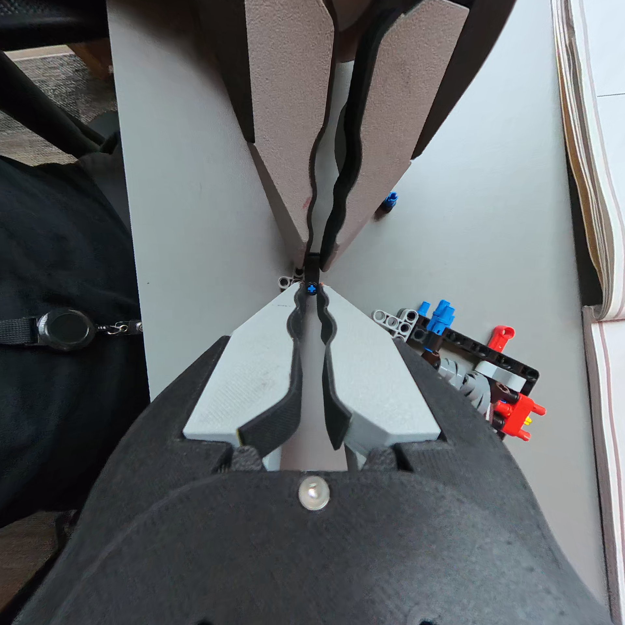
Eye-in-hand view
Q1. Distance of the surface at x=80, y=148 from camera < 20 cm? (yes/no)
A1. no

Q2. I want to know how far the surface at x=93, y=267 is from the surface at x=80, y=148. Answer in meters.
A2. 0.268 m

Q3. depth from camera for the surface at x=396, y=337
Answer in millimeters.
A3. 153 mm

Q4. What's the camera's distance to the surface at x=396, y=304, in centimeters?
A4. 16.5 cm

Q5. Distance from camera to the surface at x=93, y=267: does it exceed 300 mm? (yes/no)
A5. no

